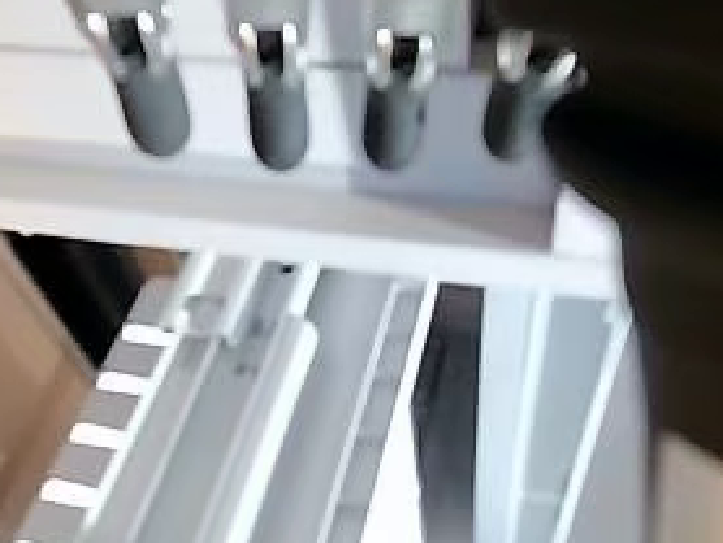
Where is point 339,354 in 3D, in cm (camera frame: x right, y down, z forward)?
(-1.0, 3.9, 37.4)

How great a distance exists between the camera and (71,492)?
0.356m

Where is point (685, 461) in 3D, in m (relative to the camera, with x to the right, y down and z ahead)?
(0.032, 0.019, 0.078)

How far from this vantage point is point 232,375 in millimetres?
380

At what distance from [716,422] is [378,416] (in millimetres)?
270

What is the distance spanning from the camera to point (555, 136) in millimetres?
76

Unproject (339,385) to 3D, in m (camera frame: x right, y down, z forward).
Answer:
(-0.010, 0.051, 0.359)

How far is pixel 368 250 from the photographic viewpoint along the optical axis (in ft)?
1.008

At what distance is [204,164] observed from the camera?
34.0 cm

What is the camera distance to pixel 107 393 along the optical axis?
400mm

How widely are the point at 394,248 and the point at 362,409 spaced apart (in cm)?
8.0

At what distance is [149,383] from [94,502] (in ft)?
0.221

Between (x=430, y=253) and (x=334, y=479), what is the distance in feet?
0.329

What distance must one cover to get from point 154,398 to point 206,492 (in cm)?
7.0

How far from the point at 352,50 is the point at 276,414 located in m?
0.154

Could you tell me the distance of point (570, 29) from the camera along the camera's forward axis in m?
0.067

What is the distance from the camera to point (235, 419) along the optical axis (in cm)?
35.7

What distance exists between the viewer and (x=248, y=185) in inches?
13.17
